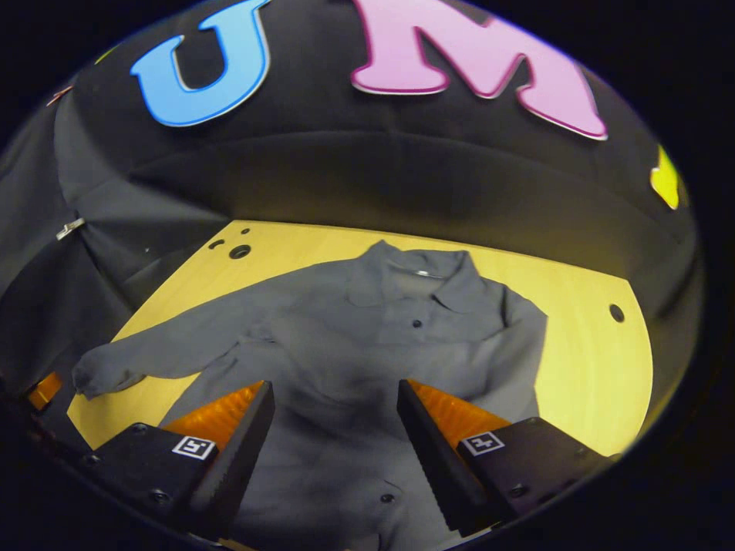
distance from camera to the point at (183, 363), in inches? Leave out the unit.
10.6
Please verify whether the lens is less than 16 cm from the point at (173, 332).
no
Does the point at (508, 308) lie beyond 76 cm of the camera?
no
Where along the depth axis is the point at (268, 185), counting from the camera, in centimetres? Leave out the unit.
44.3
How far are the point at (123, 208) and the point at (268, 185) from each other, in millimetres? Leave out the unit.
506
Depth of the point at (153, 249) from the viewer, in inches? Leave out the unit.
22.6
